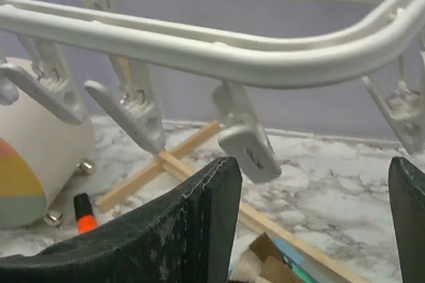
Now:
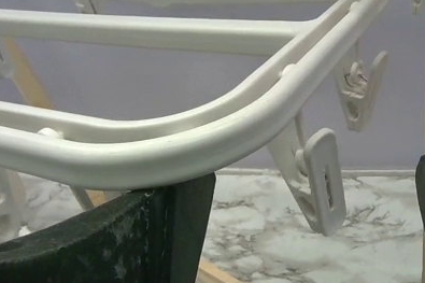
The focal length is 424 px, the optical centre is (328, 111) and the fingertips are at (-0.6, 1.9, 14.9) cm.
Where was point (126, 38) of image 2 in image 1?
out of view
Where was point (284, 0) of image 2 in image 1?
out of view
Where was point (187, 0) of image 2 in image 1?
out of view
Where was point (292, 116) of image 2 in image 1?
[401, 51]
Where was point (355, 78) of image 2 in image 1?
out of view
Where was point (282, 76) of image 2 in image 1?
[397, 16]
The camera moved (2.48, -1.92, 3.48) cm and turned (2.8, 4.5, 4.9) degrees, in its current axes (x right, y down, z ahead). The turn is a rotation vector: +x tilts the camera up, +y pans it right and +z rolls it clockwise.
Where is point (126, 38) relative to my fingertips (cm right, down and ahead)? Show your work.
Match in image 1: out of view, so can't triangulate
Depth by eye: about 21.7 cm
Right of the camera = (x - centre x) * depth / focal length = (126 - 328) * 21.7 / 424 = -10.3 cm
Down from the camera = (y - centre y) * depth / focal length = (38 - 111) * 21.7 / 424 = -3.7 cm
From the fingertips = (right, down, depth) - fingertips = (-10.3, -3.7, 21.7) - (-0.6, 1.9, 14.9) = (-9.7, -5.6, 6.8) cm
If I closed now, would that point be between the fingertips? no
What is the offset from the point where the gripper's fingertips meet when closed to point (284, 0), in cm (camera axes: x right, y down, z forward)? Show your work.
Match in image 1: out of view, so can't triangulate
Depth by eye: about 26.2 cm
Right of the camera = (x - centre x) * depth / focal length = (284 - 328) * 26.2 / 424 = -2.7 cm
Down from the camera = (y - centre y) * depth / focal length = (0 - 111) * 26.2 / 424 = -6.9 cm
From the fingertips = (right, down, depth) - fingertips = (-2.7, -6.9, 26.2) - (-0.6, 1.9, 14.9) = (-2.1, -8.8, 11.3) cm
If I closed now, would that point be between the fingertips? no
